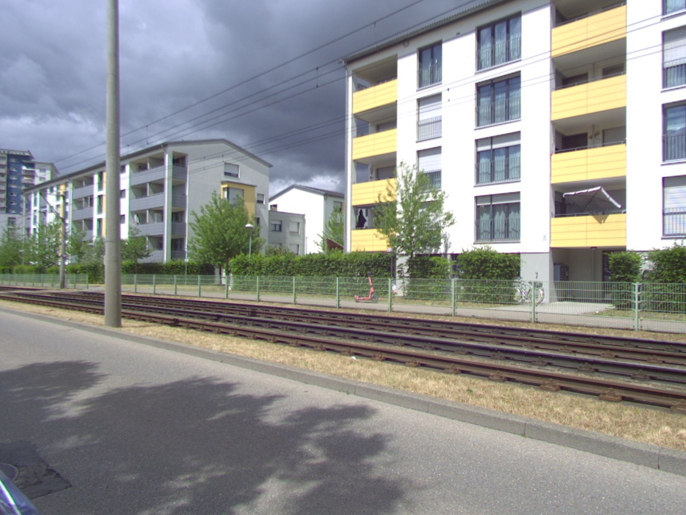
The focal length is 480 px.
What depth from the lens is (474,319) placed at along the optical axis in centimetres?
1427

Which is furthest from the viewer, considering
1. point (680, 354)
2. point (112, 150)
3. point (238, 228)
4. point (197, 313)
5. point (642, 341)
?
point (238, 228)

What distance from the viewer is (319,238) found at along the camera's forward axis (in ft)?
196

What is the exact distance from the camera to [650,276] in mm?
15229

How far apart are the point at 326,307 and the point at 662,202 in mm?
13766

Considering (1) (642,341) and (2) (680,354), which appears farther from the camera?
(1) (642,341)

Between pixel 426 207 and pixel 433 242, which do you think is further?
pixel 426 207

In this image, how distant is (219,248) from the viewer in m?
32.3

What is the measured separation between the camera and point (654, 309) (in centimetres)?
1512

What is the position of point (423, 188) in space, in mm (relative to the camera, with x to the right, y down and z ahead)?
(3970, -3285, 23131)

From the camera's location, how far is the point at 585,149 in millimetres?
21299

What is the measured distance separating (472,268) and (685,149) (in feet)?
35.9

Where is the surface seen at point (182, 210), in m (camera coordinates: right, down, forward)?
(-16.00, -4.64, 49.27)

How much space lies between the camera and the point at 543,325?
483 inches

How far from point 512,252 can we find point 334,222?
1589 inches

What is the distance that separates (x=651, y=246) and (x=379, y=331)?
12.2 metres

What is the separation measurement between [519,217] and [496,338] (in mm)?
11848

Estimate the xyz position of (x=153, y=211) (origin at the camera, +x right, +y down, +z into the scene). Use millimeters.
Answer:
(-19153, -4590, 50177)

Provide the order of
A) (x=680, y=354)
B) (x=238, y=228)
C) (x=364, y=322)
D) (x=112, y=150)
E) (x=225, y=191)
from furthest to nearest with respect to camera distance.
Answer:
(x=225, y=191)
(x=238, y=228)
(x=364, y=322)
(x=112, y=150)
(x=680, y=354)

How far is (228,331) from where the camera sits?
463 inches

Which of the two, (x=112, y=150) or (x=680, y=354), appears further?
(x=112, y=150)

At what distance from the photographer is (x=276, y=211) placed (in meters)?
67.6

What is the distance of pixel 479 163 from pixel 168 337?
56.0ft
